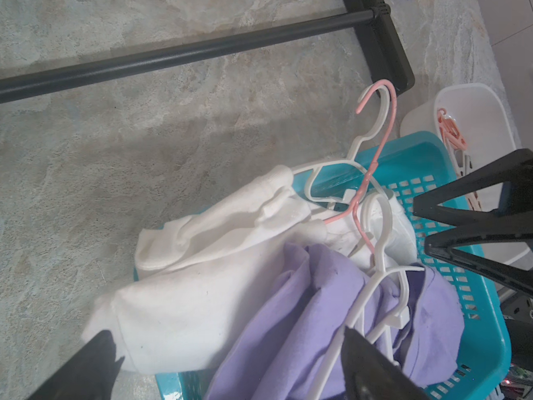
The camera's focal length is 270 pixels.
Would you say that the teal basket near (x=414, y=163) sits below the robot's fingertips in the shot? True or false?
False.
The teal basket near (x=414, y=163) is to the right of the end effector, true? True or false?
true
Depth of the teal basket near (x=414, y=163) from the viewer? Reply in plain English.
Seen from the camera, the teal basket near (x=414, y=163) lies at a depth of 12.6 in.
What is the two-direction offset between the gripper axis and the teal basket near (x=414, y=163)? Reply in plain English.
To center the teal basket near (x=414, y=163) on the tool axis, the gripper moves 8.7 in right and 1.4 in down.
